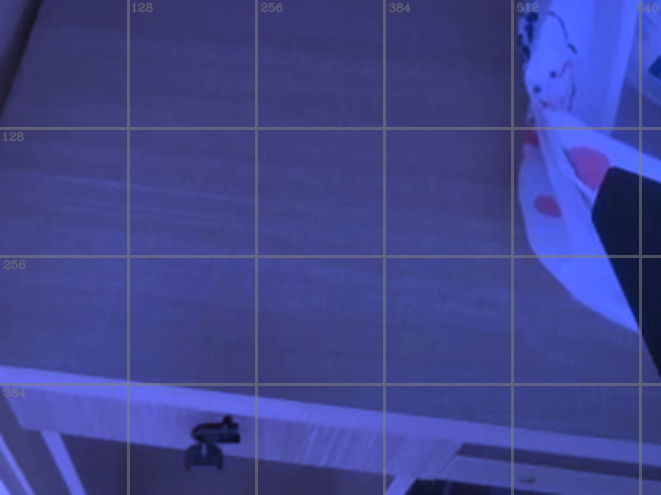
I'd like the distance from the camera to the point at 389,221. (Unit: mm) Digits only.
505
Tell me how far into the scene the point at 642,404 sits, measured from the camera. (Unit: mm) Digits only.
464
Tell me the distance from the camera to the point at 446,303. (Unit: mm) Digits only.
480
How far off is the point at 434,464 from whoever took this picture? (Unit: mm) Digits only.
554
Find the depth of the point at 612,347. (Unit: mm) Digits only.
479
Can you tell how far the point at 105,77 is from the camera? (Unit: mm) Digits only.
534
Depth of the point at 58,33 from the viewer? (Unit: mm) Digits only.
550
